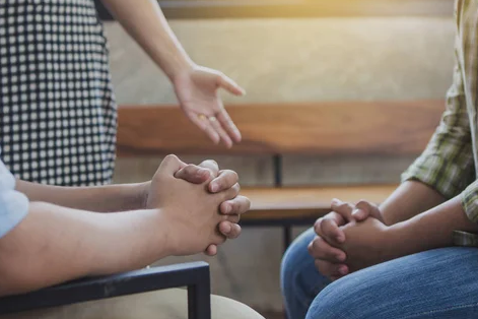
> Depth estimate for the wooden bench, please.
280 centimetres.
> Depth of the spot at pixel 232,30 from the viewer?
297 centimetres.
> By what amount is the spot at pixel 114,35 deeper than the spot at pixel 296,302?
108 centimetres.
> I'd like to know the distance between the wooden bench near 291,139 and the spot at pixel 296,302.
98 centimetres.
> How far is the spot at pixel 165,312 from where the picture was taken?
146 centimetres.
